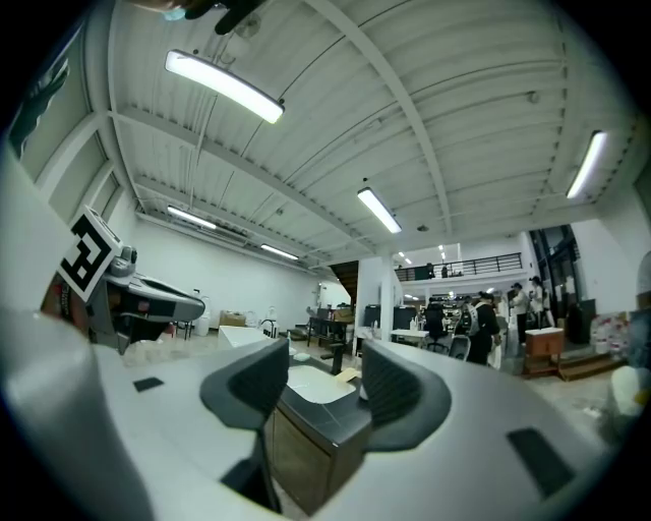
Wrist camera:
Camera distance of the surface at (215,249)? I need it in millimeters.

3982

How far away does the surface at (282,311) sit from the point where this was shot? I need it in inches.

203.3

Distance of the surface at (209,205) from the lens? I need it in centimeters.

269.8

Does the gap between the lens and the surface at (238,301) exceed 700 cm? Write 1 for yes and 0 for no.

0

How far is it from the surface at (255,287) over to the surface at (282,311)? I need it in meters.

1.280

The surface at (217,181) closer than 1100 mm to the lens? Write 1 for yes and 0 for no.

0

